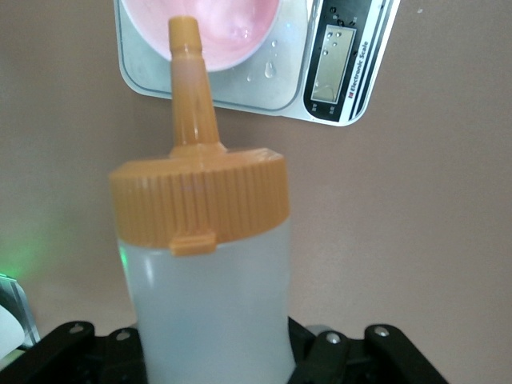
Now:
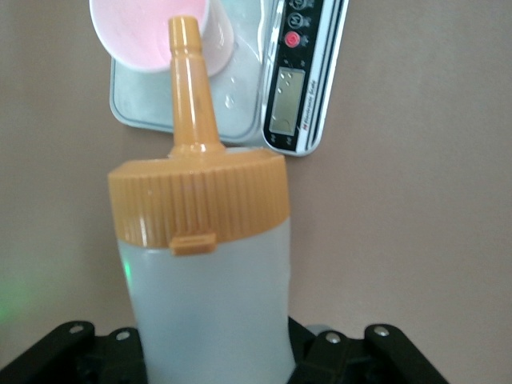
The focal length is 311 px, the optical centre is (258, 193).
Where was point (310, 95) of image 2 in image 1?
[359, 59]
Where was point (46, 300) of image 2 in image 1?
[71, 261]
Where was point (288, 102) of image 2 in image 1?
[334, 65]
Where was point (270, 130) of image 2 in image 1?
[312, 98]
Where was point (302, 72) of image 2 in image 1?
[353, 30]
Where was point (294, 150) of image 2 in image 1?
[336, 120]
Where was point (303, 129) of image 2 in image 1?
[349, 97]
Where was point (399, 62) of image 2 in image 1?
[464, 13]
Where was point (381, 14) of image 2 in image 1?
out of view
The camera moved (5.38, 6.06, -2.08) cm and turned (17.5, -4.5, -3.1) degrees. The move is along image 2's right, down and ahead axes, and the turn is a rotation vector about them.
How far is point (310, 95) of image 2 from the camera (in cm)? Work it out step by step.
In image 1: (359, 59)
Lens distortion: small
With the camera's turn undone = (359, 59) rotated by (-17.5, 4.5, 3.1) degrees = (382, 165)
Parallax in x = 382 − 310 = 72 px
Pixels from centre = 382 − 258 = 124 px
Depth = (focal length × move right − pixels from centre × move ahead) / parallax = (311 × 5.38 − 124 × (-2.08)) / 72 = (1673.18 − (-257.92)) / 72 = 1931.1 / 72 = 26.8 cm
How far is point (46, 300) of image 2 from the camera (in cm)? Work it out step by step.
In image 1: (71, 261)
Lens distortion: small
With the camera's turn undone = (71, 261) rotated by (-17.5, 4.5, 3.1) degrees = (77, 354)
Parallax in y = 354 − 300 = 54 px
Pixels from centre = 354 − 193 = 161 px
Depth = (focal length × move down − pixels from centre × move ahead) / parallax = (311 × 6.06 − 161 × (-2.08)) / 54 = (1884.66 − (-334.88)) / 54 = 2219.54 / 54 = 41.1 cm
